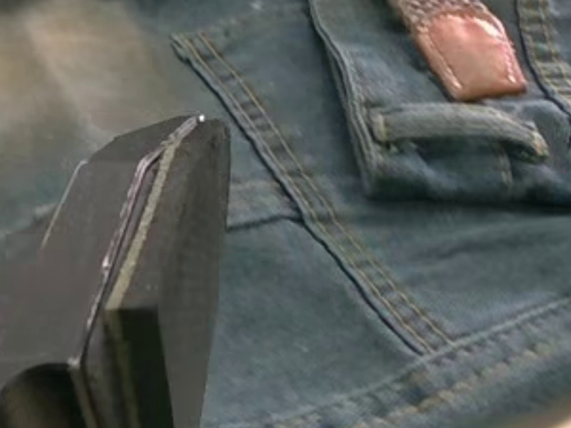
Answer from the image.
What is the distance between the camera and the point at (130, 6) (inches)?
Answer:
8.5
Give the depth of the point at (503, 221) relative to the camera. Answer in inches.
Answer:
7.2
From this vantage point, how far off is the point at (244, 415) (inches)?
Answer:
5.6
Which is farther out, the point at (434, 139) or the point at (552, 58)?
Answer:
point at (552, 58)
